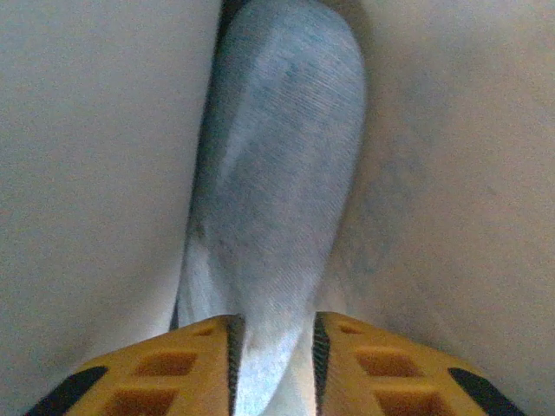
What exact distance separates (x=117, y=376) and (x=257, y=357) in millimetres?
53

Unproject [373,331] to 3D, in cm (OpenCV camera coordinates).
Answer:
(2.2, 2.9, 7.8)

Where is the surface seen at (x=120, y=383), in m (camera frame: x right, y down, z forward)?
(-0.027, 0.031, 0.059)

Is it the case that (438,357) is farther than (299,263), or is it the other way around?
(299,263)

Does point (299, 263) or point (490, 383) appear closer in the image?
point (490, 383)

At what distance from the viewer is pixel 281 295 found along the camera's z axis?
10.3 centimetres

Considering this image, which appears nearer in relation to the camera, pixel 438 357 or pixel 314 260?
pixel 438 357

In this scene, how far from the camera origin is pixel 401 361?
0.230 ft

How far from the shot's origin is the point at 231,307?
105 mm

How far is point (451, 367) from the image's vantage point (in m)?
0.064

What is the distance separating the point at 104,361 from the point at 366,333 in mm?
55

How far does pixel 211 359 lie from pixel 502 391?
0.053 meters

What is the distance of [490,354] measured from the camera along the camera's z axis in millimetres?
61

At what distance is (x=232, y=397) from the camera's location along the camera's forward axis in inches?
3.34

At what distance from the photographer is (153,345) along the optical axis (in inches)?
2.84

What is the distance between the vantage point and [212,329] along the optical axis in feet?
0.267
